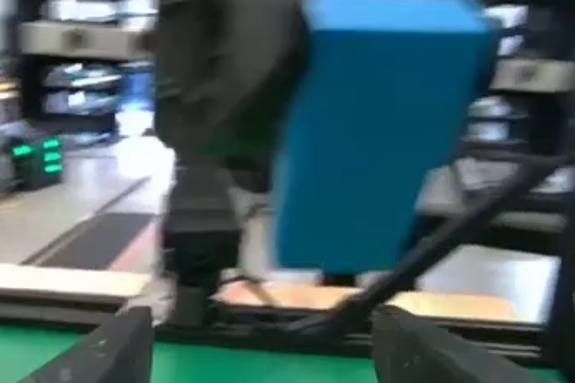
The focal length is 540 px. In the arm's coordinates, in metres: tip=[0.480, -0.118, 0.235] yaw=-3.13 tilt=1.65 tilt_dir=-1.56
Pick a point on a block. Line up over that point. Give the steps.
Block: at (384, 125)
Spot straight below the gripper: below the picture
Offset right in the picture ~ 0.024 m
Offset up in the picture ~ 0.009 m
Picture right, in the arm's axes = (cos(yaw), sin(yaw)) = (cos(-3.13), sin(-3.13)) = (-1.000, -0.012)
Picture up, in the arm's axes = (-sin(yaw), cos(yaw)) = (0.012, -1.000)
Move = offset right * picture right + offset up * picture up = 0.024 * (-1.000, -0.012) + 0.009 * (0.012, -1.000) = (-0.024, -0.009) m
Target = tip + move = (0.480, -0.118) + (-0.024, -0.009) = (0.456, -0.127) m
Distance to move = sqrt((-0.024)**2 + (-0.009)**2) = 0.026 m
Already lined up (within 0.02 m)? 0.026 >= 0.02, so no
